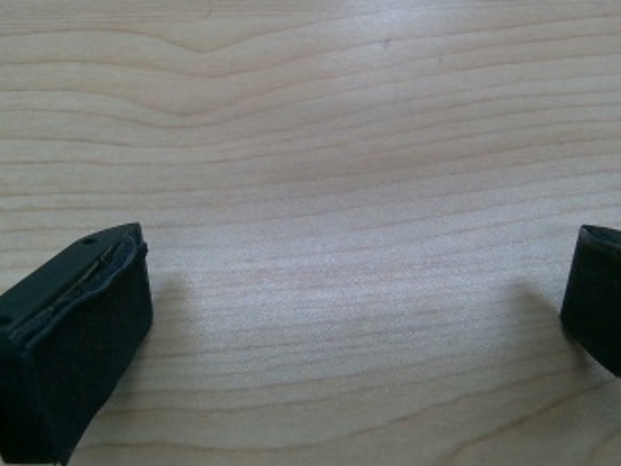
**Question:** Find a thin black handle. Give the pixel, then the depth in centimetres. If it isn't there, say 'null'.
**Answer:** null

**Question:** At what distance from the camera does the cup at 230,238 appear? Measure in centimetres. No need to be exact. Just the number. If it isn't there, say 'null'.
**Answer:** null

